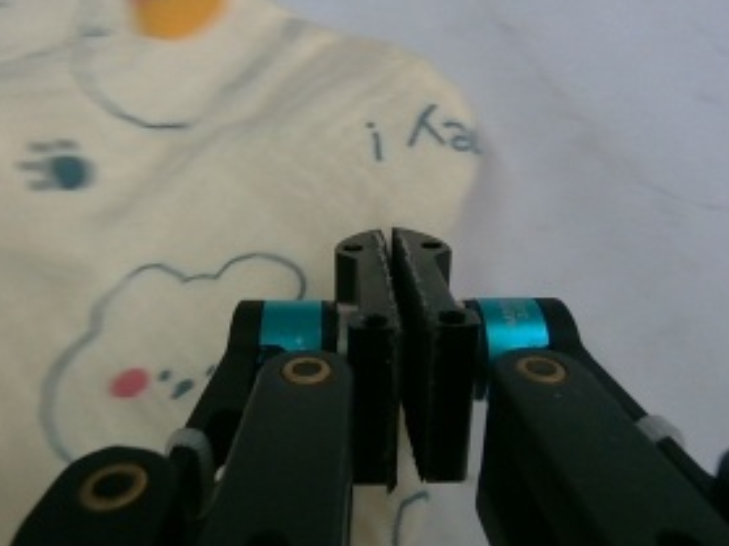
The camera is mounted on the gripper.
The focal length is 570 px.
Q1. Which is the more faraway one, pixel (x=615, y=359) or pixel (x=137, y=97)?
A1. pixel (x=137, y=97)

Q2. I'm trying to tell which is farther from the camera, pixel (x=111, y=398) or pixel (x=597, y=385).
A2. pixel (x=111, y=398)

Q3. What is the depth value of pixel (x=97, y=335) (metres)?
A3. 0.116 meters

